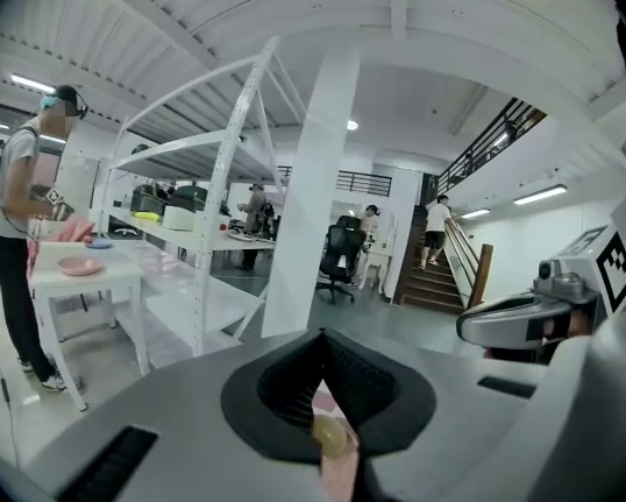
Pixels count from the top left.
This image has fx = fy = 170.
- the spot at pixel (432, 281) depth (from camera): 2.87m
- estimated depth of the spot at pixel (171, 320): 0.68m
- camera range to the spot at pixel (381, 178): 5.83m
